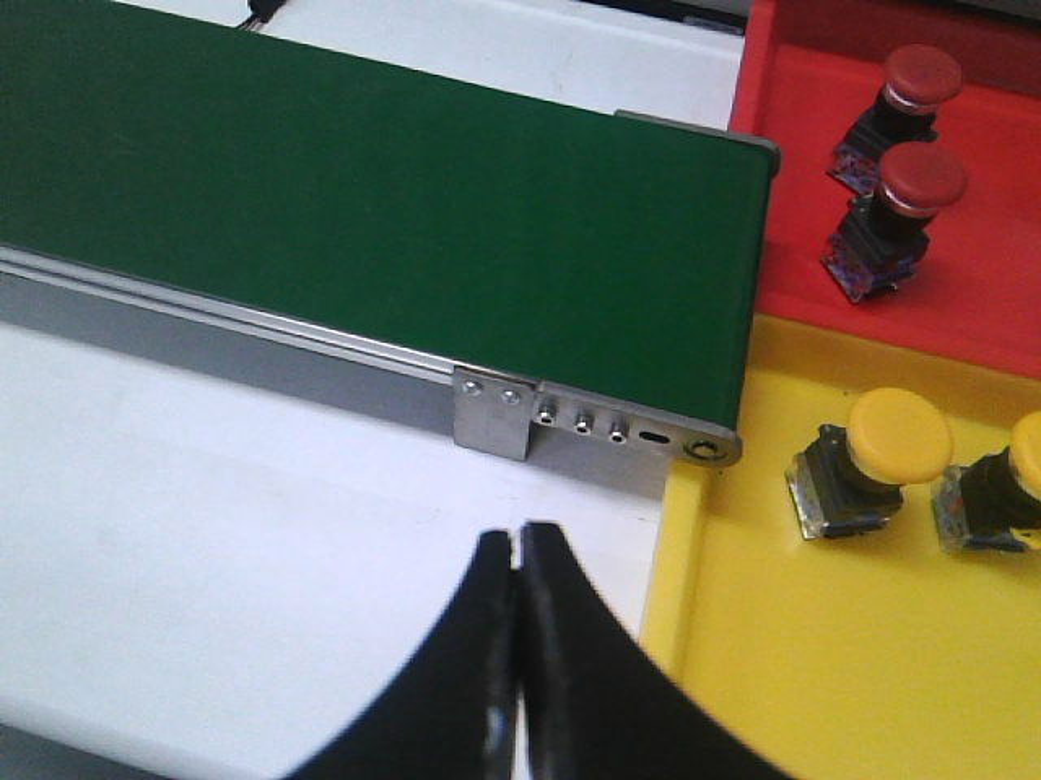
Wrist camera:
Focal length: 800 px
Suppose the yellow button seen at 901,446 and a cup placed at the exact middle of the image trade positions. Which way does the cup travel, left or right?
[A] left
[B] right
B
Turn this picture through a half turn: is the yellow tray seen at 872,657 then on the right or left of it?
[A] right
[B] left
B
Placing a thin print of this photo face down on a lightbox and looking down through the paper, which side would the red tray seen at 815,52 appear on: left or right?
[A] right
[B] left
B
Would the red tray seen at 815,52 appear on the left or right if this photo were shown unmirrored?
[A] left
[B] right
B
